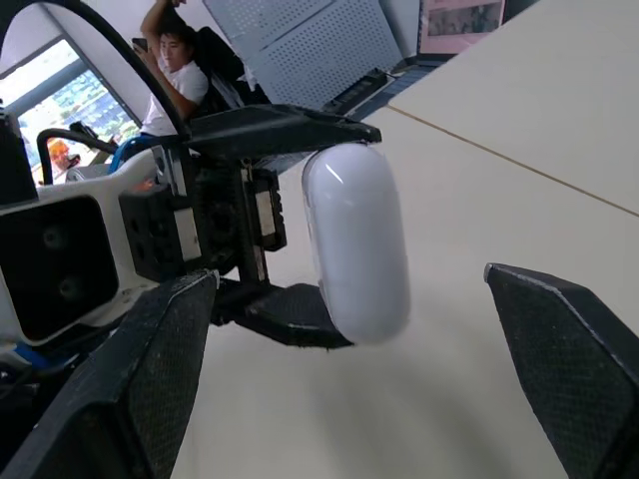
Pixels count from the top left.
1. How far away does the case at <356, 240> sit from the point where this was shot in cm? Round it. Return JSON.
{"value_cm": 9}
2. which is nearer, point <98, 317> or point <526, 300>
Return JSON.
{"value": "point <526, 300>"}
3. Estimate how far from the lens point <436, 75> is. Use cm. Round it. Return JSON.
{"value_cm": 59}
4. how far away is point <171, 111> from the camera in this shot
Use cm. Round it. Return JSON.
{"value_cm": 14}
